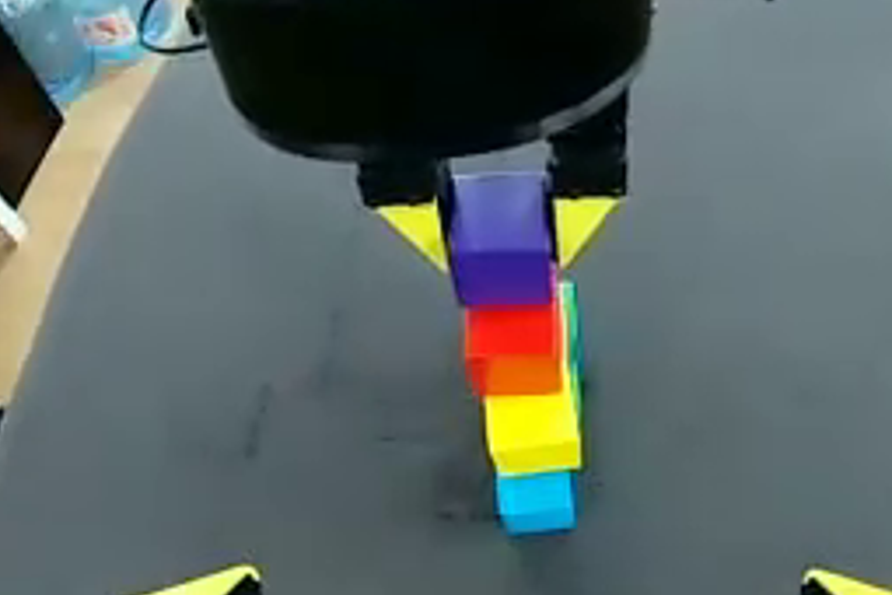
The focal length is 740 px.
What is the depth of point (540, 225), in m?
0.221
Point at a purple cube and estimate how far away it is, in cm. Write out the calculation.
Location: (498, 229)
Endpoints: (501, 173), (501, 306)
Size in pixels = 306 - 173 = 133 px
True size ≈ 4.2 cm
Depth = focal length * true size / size in pixels = 740 * 4.2 / 133 = 23.4 cm
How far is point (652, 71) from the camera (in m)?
0.463
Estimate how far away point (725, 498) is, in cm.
31.5
